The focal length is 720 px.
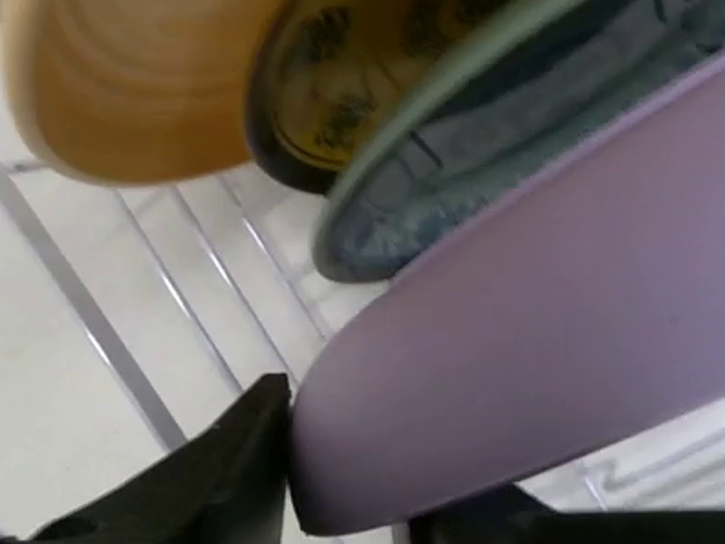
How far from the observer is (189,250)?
1.008ft

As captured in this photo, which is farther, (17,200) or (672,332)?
(17,200)

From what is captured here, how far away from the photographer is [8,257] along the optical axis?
330 millimetres

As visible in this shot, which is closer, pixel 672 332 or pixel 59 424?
pixel 672 332

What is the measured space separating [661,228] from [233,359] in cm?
25.6

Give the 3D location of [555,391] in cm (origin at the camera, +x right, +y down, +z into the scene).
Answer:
(2.2, 1.4, 8.2)

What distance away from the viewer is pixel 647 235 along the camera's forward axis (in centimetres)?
7.6

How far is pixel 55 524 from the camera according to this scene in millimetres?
76

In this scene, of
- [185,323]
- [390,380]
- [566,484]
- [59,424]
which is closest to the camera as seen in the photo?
[390,380]

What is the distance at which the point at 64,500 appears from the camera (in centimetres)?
35.0

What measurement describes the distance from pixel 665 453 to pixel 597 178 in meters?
0.23

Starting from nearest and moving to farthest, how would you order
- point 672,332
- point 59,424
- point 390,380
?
point 672,332, point 390,380, point 59,424

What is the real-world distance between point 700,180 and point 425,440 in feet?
0.15

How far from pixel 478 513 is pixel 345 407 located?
0.03 metres

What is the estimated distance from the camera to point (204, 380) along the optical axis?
0.32 m

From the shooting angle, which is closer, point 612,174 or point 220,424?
point 612,174

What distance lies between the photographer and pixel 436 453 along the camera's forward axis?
0.297ft

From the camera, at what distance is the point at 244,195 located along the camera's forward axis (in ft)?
0.97

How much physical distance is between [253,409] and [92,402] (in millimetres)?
242

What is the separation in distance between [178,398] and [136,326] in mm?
37

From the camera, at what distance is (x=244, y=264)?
30.3cm

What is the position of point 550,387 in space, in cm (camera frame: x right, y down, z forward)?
(2.2, 1.3, 8.2)

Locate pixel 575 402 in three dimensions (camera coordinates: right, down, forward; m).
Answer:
(0.024, 0.015, 0.081)
